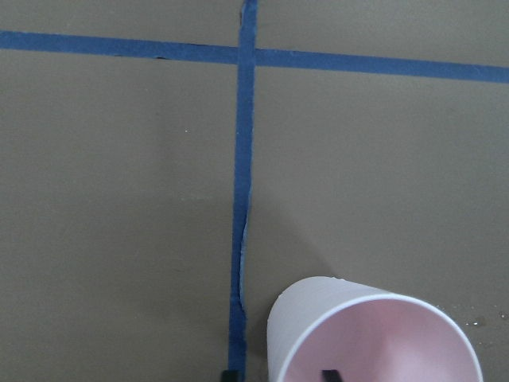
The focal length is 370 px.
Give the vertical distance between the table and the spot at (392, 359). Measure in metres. It's 0.016 m up.
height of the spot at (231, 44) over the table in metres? Its height is 0.000 m.
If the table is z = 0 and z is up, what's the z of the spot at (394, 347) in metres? It's 0.016 m up.
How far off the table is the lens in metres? The camera is at 0.209 m.
